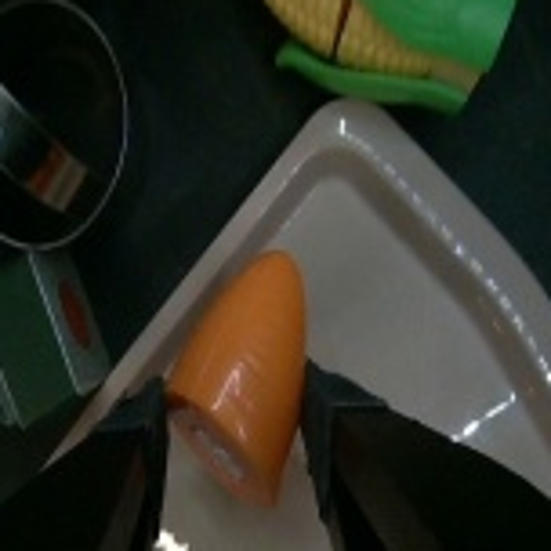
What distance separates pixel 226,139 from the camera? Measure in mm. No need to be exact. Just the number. 185
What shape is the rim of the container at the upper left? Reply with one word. round
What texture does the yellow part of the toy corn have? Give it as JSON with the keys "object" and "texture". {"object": "toy corn", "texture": "bumpy kernels"}
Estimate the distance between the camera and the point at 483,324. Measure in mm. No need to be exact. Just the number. 189
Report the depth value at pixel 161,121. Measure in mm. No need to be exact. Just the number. 184
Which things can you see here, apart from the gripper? toy carrot piece, tray, toy corn, round container, green box-like object
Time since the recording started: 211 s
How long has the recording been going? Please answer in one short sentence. The recording has been going for 211 seconds.
